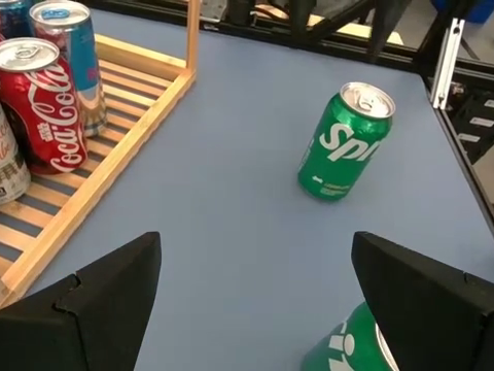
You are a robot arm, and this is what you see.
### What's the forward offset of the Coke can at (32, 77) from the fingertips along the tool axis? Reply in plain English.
Something like 189 mm.

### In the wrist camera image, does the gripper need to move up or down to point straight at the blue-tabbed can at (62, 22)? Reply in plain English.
Go up.

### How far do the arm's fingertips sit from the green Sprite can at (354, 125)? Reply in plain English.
Estimated at 242 mm.

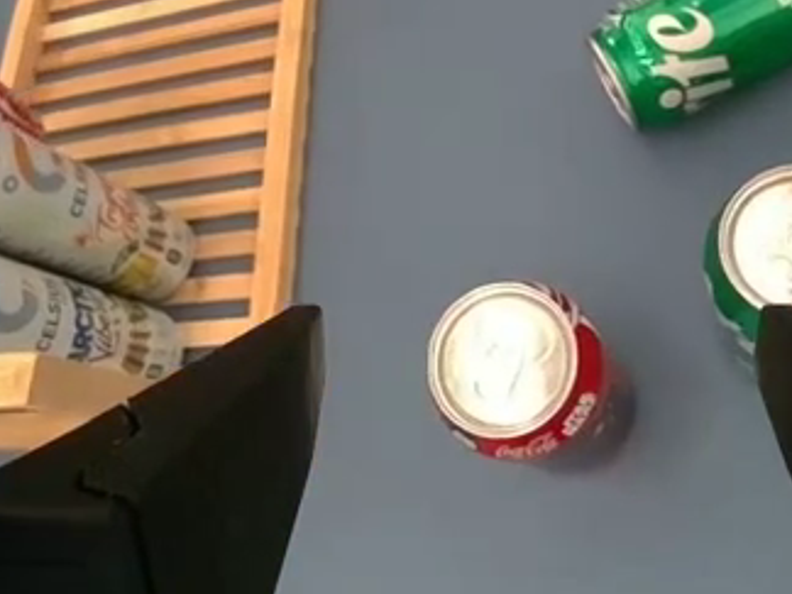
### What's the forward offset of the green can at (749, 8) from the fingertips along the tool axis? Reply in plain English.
Something like 276 mm.

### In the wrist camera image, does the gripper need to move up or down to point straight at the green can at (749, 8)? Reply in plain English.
Go up.

